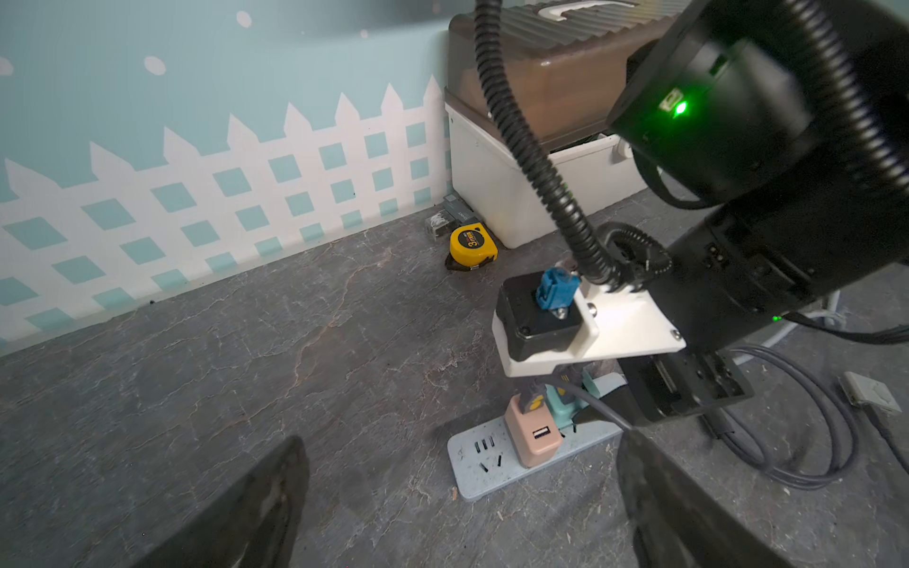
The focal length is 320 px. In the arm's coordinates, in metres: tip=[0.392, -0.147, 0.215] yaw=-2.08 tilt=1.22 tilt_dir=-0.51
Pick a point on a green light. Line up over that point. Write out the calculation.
Green light: pixel (681, 107)
Going straight down, the gripper lands at: (457, 538)
Error right in the picture ~ 0.075 m
Error up in the picture ~ 0.085 m
Picture right, in the arm's axes = (cos(yaw), sin(yaw)) = (cos(-2.08), sin(-2.08)) = (-0.487, -0.873)
Picture up, in the arm's axes = (-sin(yaw), cos(yaw)) = (0.873, -0.487)
Move = error right * picture right + error up * picture up = 0.075 * (-0.487, -0.873) + 0.085 * (0.873, -0.487) = (0.038, -0.107) m
Target = tip + move = (0.392, -0.147) + (0.038, -0.107) = (0.430, -0.254) m
Length of the move = sqrt(0.038**2 + (-0.107)**2) = 0.114 m
Lined up before moving (within 0.02 m)? 0.114 >= 0.02, so no
